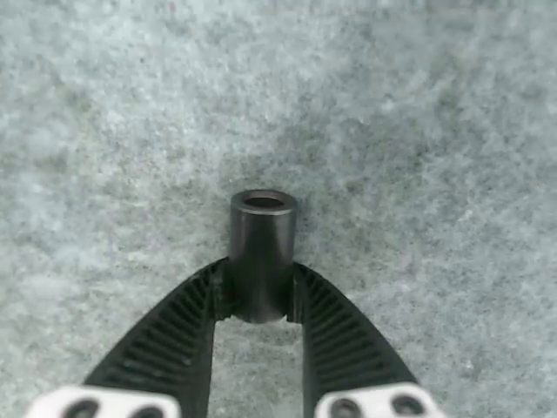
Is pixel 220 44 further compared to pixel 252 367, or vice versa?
pixel 252 367

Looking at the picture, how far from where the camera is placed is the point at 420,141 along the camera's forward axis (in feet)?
0.386

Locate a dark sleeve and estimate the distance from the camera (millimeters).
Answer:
(262, 248), 107 millimeters

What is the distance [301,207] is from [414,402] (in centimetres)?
6.4

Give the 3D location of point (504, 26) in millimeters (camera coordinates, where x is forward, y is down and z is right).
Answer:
(109, -51, 61)

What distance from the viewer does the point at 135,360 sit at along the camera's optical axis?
0.278ft

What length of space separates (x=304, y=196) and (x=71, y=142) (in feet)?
0.236

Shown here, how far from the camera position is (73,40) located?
0.363ft

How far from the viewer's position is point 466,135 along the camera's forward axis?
0.385 ft

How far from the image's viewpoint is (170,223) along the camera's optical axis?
12.4cm

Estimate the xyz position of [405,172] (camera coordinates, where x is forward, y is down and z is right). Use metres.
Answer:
(0.120, -0.011, 0.036)

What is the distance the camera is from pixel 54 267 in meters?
0.128

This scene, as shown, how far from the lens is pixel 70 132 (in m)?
0.117

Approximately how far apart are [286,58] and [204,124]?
0.030 metres

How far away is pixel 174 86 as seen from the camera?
114 mm

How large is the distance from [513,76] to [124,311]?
0.461ft
